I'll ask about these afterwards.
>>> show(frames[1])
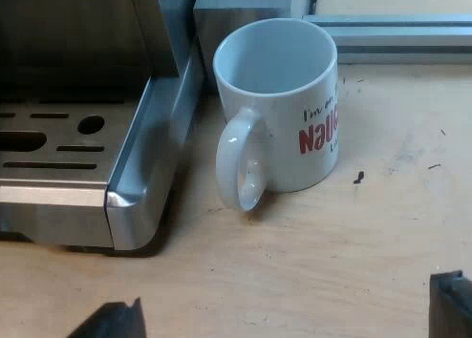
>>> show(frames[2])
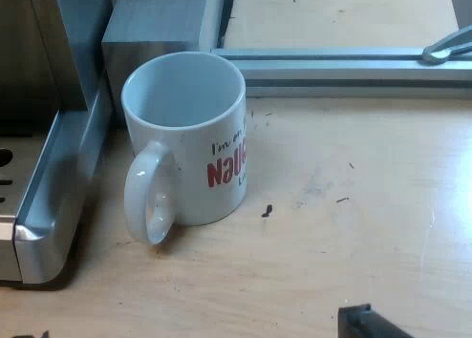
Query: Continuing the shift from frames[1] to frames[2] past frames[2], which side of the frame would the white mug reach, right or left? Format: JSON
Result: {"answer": "left"}
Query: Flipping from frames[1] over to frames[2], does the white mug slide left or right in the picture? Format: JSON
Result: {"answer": "left"}
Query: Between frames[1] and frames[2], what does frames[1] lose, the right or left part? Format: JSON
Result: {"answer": "right"}
